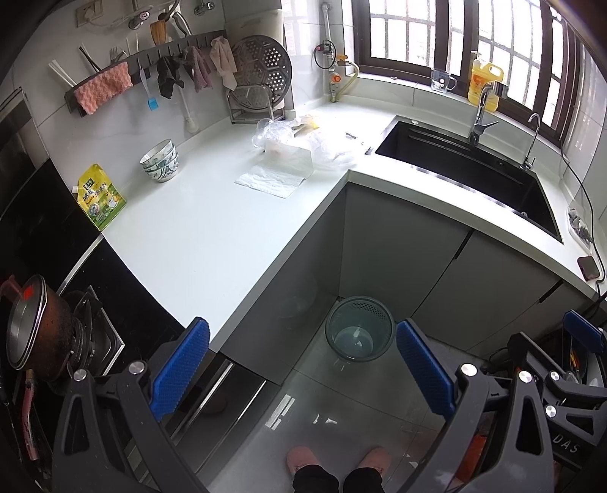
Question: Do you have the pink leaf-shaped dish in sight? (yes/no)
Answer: no

Question: Find the glossy grey floor. Give the pixel, then the depth in centimeters. If it isn't there, say N/A.
Answer: (342, 410), 83.7 centimetres

Question: Where in the image do you see the tabletop, and how far from the camera (in centimeters)? If it isn't there, say N/A.
Answer: (197, 235), 43.0 centimetres

